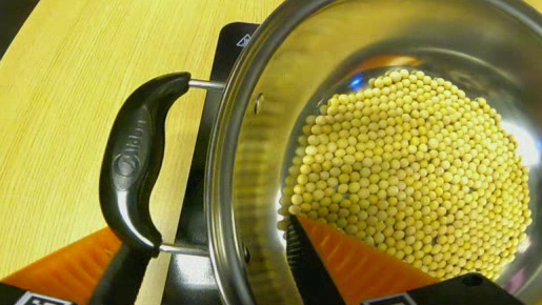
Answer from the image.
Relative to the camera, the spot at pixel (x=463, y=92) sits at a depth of 19.5 cm.
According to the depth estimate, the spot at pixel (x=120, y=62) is 22.7 cm from the camera.
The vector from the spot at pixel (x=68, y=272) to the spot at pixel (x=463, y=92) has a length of 23.8 cm.
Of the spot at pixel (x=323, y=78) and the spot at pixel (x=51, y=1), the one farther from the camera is the spot at pixel (x=51, y=1).
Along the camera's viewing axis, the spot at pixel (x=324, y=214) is 17.3 cm out.
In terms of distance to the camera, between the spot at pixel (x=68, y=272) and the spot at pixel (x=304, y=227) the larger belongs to the spot at pixel (x=304, y=227).
